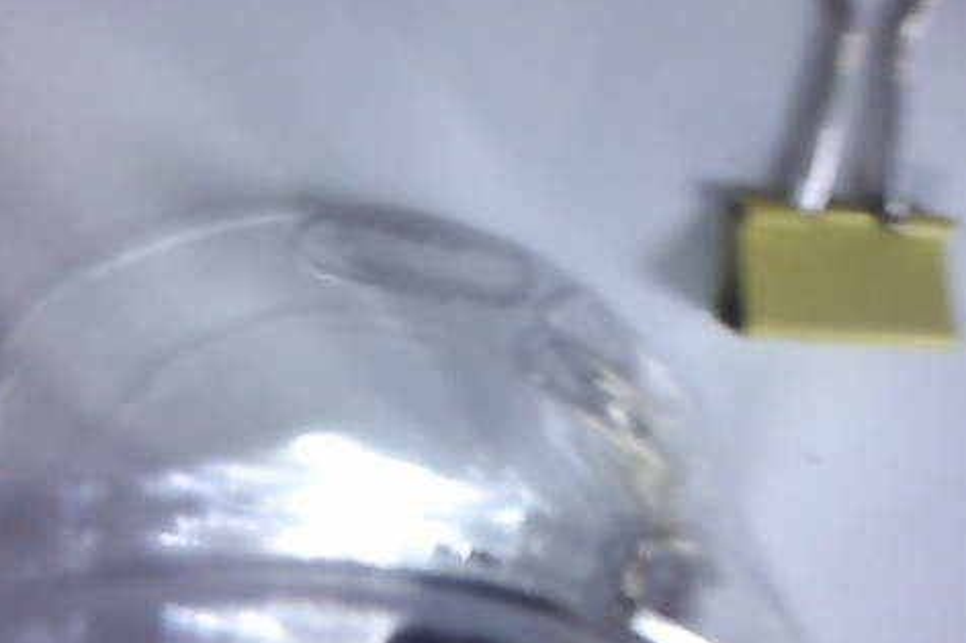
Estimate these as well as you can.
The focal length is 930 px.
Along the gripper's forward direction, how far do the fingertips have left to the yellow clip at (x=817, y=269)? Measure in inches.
approx. 1 in
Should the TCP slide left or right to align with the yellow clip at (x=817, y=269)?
right
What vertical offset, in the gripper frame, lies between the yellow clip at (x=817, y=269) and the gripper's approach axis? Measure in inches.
up 1 in
